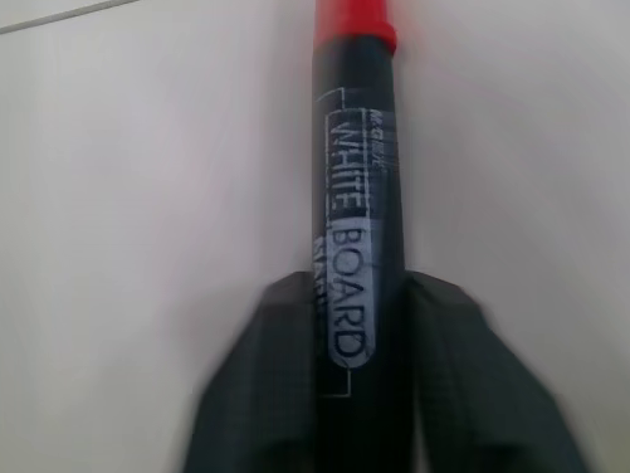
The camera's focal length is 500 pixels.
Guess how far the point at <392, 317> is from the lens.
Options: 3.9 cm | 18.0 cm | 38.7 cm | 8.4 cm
8.4 cm

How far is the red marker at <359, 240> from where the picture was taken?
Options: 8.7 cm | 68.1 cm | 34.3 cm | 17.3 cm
8.7 cm

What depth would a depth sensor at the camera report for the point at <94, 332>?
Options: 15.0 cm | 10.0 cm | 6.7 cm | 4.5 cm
10.0 cm

